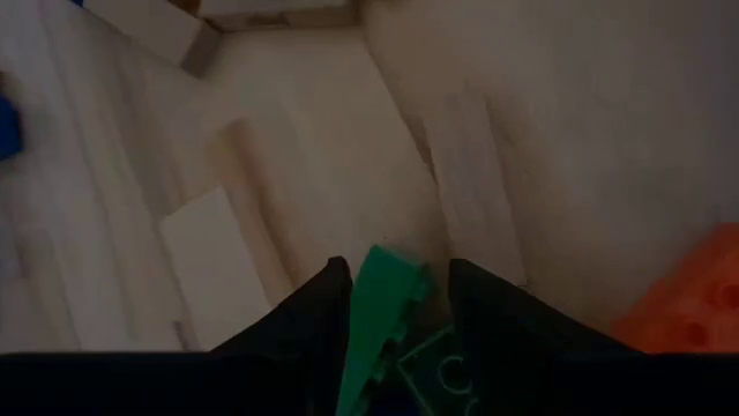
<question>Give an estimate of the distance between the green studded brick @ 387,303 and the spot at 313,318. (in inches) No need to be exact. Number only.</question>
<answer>3</answer>
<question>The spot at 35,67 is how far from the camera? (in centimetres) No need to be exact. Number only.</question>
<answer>22</answer>
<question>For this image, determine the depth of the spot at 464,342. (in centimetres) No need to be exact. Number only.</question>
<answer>9</answer>
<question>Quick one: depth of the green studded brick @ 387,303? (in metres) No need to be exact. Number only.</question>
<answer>0.13</answer>
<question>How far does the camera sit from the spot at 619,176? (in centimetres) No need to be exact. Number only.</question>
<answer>14</answer>
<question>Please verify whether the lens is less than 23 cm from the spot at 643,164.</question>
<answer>Yep</answer>
